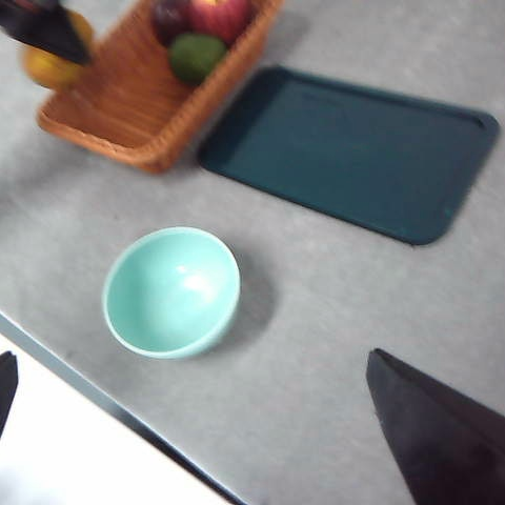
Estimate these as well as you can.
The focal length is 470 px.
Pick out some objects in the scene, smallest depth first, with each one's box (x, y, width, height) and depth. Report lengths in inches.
- mint green bowl: [103, 227, 137, 132]; 17.9 in
- dark green tray: [199, 67, 300, 177]; 18.0 in
- green avocado: [168, 33, 58, 51]; 21.3 in
- brown basket: [38, 0, 245, 173]; 23.8 in

